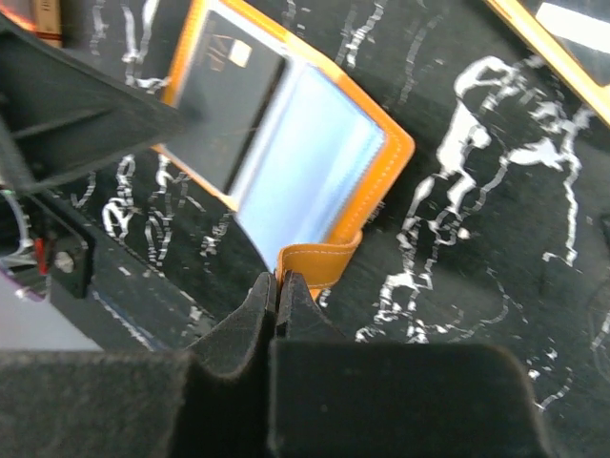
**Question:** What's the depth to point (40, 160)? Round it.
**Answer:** 18 cm.

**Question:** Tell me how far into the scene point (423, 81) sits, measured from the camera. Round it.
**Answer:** 18 cm.

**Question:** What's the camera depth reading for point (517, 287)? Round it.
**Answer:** 18 cm.

